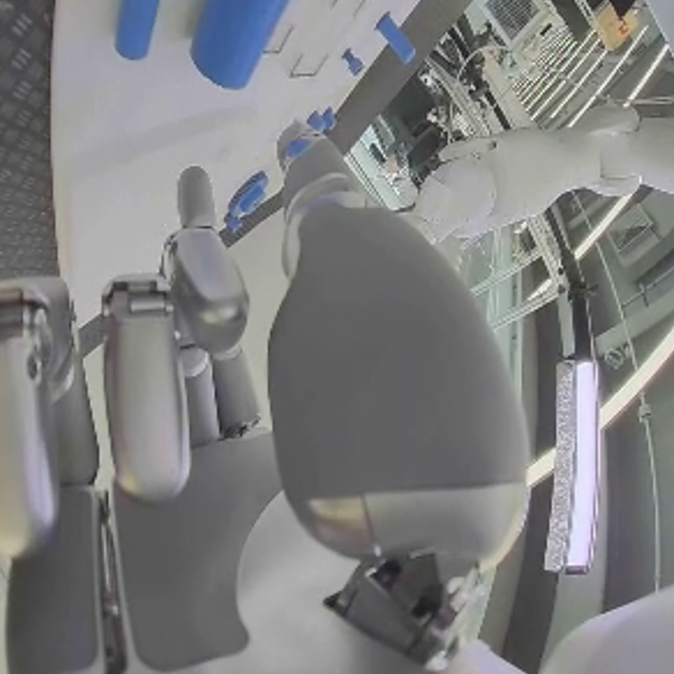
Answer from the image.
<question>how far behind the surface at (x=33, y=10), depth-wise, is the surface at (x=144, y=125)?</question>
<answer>About 87 mm</answer>
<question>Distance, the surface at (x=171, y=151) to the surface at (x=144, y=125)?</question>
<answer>About 40 mm</answer>
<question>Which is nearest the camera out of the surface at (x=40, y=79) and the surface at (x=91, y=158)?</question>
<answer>The surface at (x=40, y=79)</answer>
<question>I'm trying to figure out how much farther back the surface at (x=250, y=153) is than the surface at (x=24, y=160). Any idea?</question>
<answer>About 200 mm</answer>
